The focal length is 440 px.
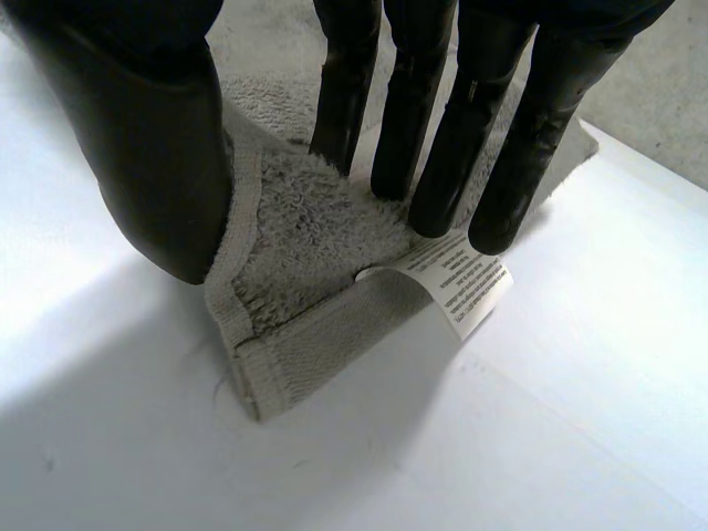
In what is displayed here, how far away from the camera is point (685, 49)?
0.492m

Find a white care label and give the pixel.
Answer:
(459, 282)

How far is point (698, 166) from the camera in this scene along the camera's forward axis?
0.532 metres

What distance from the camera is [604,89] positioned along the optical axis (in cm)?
54.4

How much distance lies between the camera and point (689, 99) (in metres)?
0.509

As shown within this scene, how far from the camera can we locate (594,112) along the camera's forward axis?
1.836 ft

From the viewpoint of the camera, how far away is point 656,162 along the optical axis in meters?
0.551

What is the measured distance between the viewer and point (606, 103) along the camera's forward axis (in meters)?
0.550

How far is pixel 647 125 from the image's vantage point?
53.9cm
